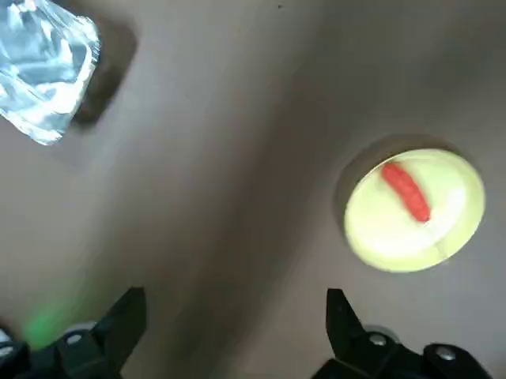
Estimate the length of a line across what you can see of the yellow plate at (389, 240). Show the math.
Actual size: about 18.8 cm
Opposite edges: (350, 242), (479, 178)
Size in pixels = sqrt((479 - 350)^2 + (242 - 178)^2) = 144 px
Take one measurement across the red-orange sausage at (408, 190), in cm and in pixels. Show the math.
Actual size: about 2.8 cm
Opposite edges: (400, 197), (417, 184)
Size in pixels = sqrt((417 - 400)^2 + (197 - 184)^2) = 21 px
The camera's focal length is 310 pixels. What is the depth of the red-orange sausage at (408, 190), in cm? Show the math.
Distance = focal length * actual size / size in pixels = 310 * 2.8 / 21 = 41.3 cm
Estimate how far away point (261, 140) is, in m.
0.404
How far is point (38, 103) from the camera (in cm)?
37.2
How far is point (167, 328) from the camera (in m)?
0.527
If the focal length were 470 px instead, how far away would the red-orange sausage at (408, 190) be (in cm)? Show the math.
Distance = focal length * actual size / size in pixels = 470 * 2.8 / 21 = 62.7 cm
